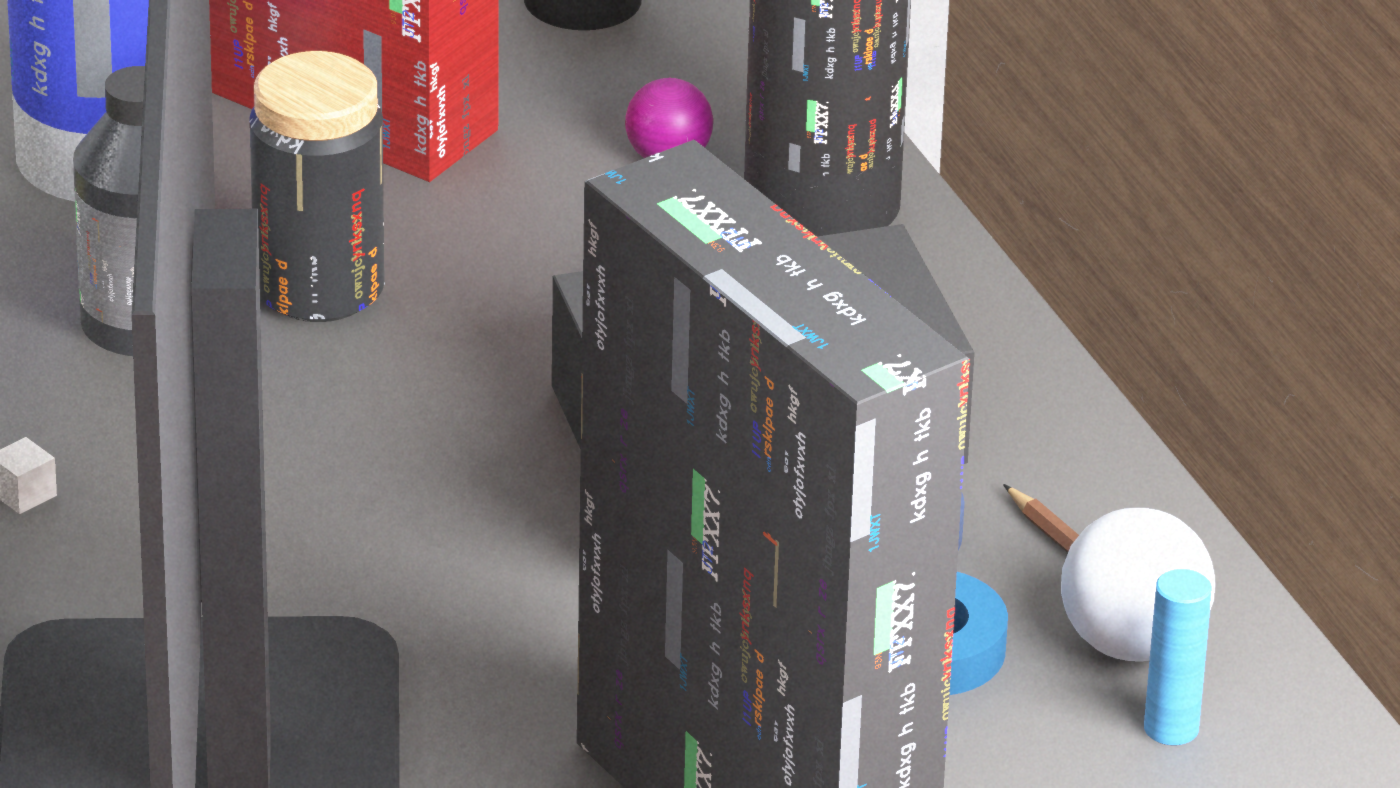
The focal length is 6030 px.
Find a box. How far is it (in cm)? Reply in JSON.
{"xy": [758, 497], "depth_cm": 237.2}
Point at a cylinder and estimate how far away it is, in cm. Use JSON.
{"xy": [1177, 656], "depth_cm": 255.4}
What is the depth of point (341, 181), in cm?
277.0
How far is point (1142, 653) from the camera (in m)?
2.603
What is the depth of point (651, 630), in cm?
248.3
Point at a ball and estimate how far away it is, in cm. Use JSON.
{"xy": [1126, 577], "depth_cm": 258.7}
